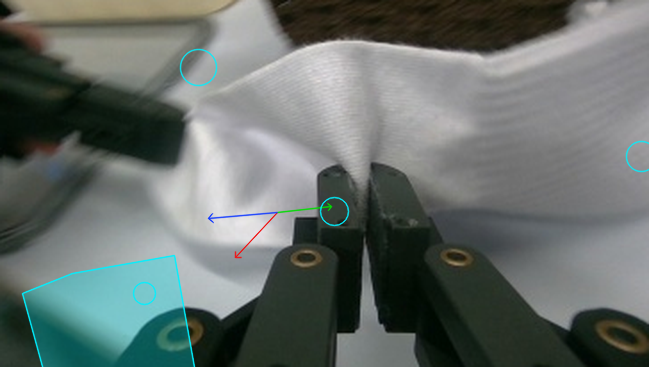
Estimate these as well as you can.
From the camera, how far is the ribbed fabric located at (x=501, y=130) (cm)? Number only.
11

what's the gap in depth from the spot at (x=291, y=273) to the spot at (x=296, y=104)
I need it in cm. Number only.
4

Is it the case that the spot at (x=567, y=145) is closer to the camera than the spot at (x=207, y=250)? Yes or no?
yes

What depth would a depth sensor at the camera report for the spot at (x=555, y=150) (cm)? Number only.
11

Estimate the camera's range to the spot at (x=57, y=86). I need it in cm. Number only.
15

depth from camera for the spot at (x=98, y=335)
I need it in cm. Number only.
15

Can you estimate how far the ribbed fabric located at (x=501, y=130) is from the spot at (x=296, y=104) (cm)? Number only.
6

